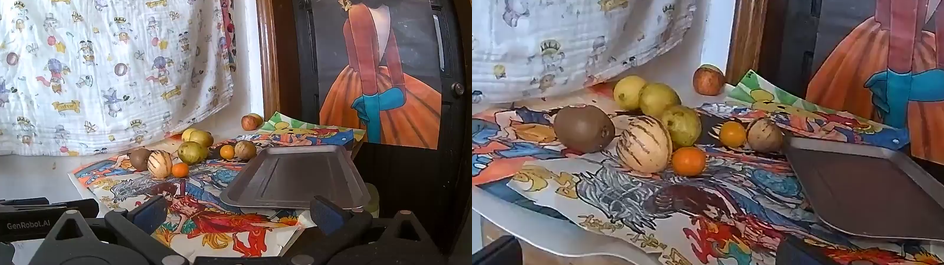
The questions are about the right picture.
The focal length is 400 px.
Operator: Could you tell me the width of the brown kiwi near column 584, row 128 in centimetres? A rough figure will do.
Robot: 6cm.
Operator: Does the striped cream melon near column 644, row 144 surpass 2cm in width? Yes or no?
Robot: Yes.
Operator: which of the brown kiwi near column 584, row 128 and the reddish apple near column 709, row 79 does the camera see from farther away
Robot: The reddish apple.
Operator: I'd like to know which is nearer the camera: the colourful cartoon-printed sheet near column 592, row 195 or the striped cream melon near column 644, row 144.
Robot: The colourful cartoon-printed sheet.
